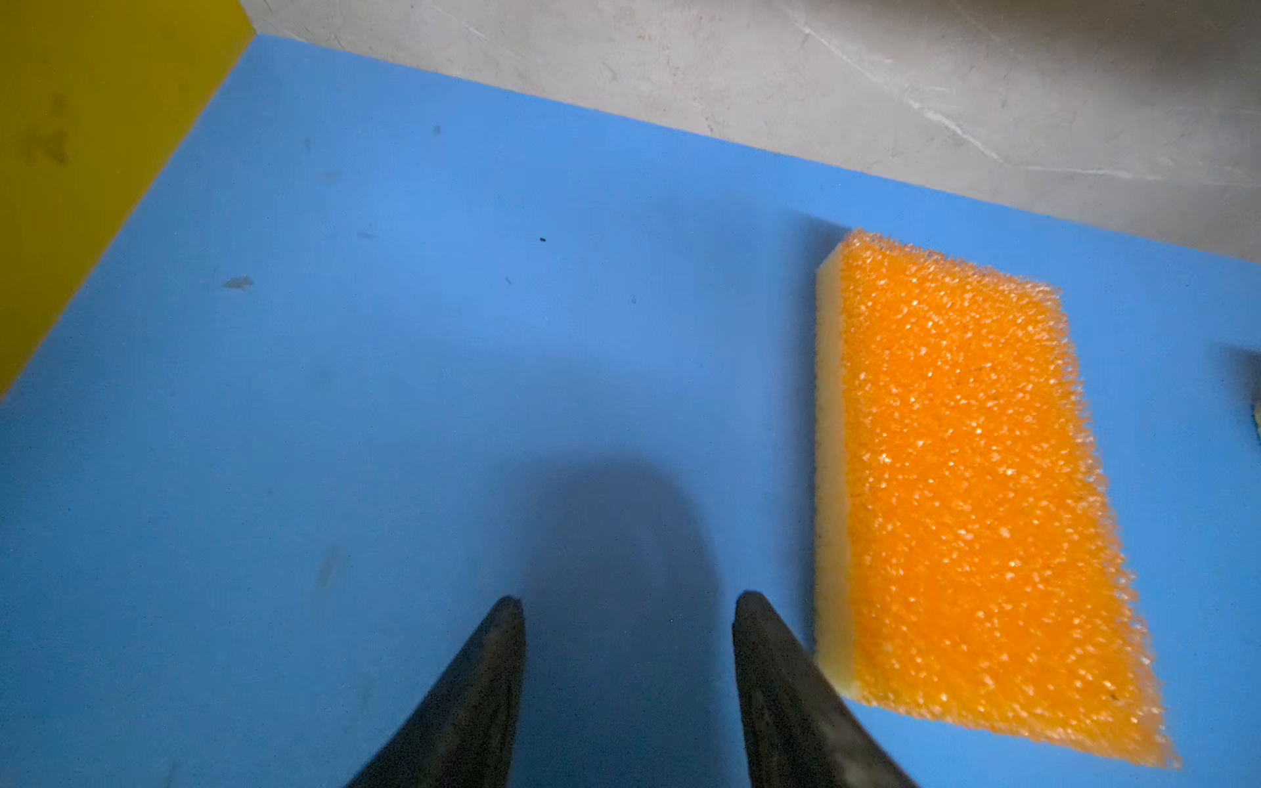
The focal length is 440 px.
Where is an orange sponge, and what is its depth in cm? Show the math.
Pixel: (956, 491)
Edges: (815, 547), (1104, 474)
Apparent span = √((1104 − 815)² + (547 − 474)²) = 298 px
Physical span ≈ 7.7 cm
Depth = focal length × physical span / apparent span = 440 × 7.7 / 298 = 11.4 cm
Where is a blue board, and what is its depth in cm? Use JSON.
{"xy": [342, 342], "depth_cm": 11.6}
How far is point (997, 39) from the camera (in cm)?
27.7
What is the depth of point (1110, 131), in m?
0.309
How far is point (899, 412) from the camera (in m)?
0.113
